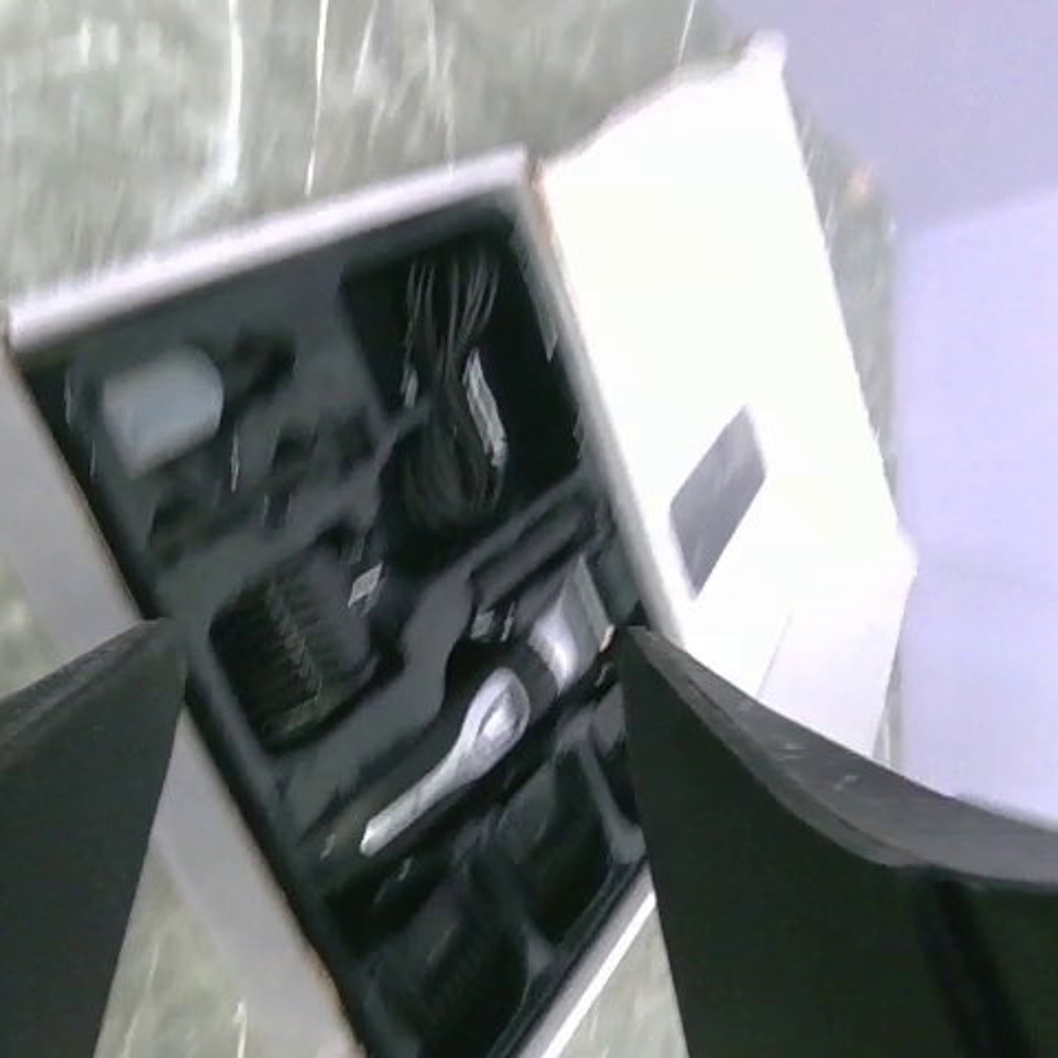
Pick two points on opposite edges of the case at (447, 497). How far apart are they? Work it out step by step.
Physical span ≈ 27.7 cm
Edges: (342, 200), (612, 965)
Span in pixels = sqrt((612 - 342)^2 + (965 - 200)^2) = 811 px
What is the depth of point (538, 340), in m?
0.354
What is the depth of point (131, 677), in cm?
12.7
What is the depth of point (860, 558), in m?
0.550
